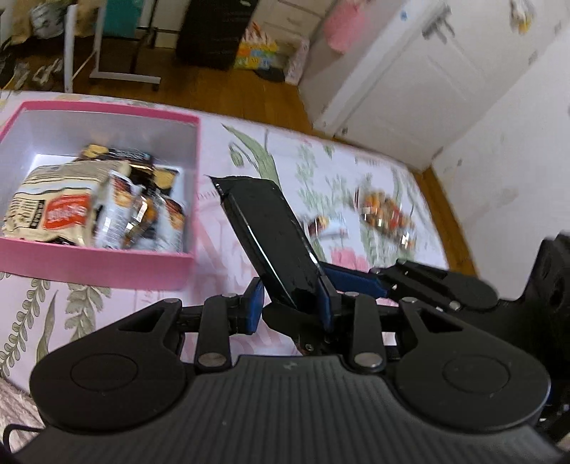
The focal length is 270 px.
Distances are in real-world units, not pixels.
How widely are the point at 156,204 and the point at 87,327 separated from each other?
0.18m

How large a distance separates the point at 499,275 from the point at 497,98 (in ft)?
3.85

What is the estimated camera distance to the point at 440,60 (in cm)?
105.8

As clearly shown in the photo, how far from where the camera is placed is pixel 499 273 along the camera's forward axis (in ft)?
4.02

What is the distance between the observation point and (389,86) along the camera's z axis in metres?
1.22

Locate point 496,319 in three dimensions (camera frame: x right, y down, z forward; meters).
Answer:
(0.131, 0.062, 0.120)

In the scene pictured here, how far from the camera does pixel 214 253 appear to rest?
1.150ft

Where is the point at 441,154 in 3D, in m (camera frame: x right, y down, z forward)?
(1.139, -0.495, 1.693)

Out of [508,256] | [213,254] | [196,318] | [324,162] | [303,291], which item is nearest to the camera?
[196,318]

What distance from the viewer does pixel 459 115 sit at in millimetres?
1388

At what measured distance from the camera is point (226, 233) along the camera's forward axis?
37.3 centimetres

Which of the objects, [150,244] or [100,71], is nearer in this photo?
[150,244]

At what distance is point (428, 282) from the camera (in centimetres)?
16.7

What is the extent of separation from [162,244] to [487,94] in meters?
1.93

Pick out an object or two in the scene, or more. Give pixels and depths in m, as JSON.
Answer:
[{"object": "small wrapped snack", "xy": [321, 225], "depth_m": 0.421}, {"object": "floral bedspread", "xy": [228, 271], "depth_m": 0.345}, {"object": "pink box", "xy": [96, 264], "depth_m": 0.204}]

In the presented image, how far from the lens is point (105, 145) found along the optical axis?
30.8cm

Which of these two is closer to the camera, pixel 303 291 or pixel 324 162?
pixel 303 291

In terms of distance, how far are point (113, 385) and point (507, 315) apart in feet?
0.65
